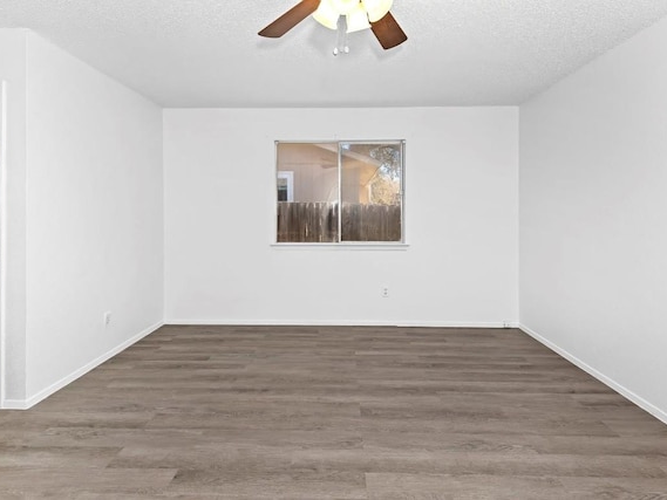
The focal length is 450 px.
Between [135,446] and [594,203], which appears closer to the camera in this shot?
[135,446]

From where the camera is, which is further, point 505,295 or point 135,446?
point 505,295

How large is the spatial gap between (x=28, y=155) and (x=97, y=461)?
1.87 meters

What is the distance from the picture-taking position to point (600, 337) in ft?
10.9

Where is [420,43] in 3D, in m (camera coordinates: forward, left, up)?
(3.08, -0.59, 1.40)

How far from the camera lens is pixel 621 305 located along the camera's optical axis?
306 cm

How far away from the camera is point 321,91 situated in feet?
14.0

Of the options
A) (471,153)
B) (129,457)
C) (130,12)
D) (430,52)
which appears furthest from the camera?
(471,153)

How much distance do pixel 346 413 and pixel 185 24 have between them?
2.55 m

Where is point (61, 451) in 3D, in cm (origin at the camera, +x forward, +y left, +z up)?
(225, 135, -100)

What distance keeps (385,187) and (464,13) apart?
2.51 m

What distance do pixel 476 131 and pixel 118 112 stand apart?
11.6 ft

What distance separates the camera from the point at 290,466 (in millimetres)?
2122

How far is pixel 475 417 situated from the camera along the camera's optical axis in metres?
2.65

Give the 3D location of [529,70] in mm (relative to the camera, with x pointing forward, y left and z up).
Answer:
(3676, -1583, 1450)

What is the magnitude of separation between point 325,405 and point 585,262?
7.56 feet

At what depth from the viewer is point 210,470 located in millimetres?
2086

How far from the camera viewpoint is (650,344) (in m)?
2.77

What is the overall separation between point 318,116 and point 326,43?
6.02ft

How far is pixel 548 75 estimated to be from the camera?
3796 millimetres

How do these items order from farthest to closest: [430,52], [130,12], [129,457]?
[430,52]
[130,12]
[129,457]

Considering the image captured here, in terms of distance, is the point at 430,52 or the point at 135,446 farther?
the point at 430,52

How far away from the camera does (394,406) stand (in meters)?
2.80
